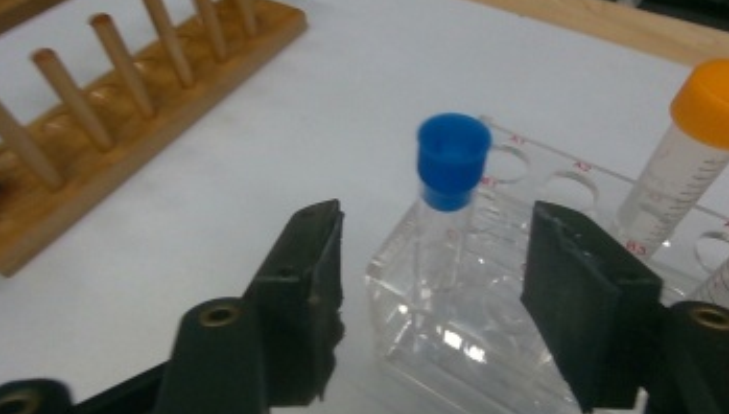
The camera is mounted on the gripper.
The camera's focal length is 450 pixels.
viewer distance to the surface at (615, 392): 73 millimeters
distance camera to the blue-capped tube at (445, 185): 101 millimeters
the surface at (301, 36) camera distance: 333 millimeters
distance from camera to the surface at (500, 377): 177 millimeters
extra camera distance the surface at (448, 222) compared to the surface at (727, 346): 58 millimeters
the surface at (397, 377) range from camera: 181 millimeters
the surface at (337, 111) range from camera: 282 millimeters
measured distance the surface at (448, 222) to the blue-capped tube at (445, 185): 18 millimeters
